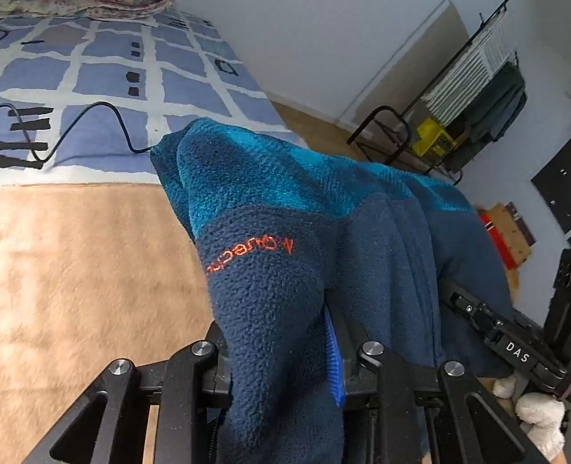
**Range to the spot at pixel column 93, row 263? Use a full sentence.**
The distance between the lens and the spot at pixel column 93, row 263 is 6.6 inches.

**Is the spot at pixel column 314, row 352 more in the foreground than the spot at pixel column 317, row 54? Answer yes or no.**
yes

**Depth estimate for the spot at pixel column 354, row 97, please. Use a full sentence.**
The z-distance from the camera to the spot at pixel column 354, row 97 is 73.2 inches.

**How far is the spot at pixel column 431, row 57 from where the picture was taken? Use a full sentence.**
The z-distance from the camera to the spot at pixel column 431, row 57 is 65.6 inches.

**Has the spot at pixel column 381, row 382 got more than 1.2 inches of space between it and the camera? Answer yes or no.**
yes

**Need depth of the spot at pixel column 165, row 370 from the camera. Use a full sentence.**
The depth at the spot at pixel column 165, row 370 is 2.6 inches.

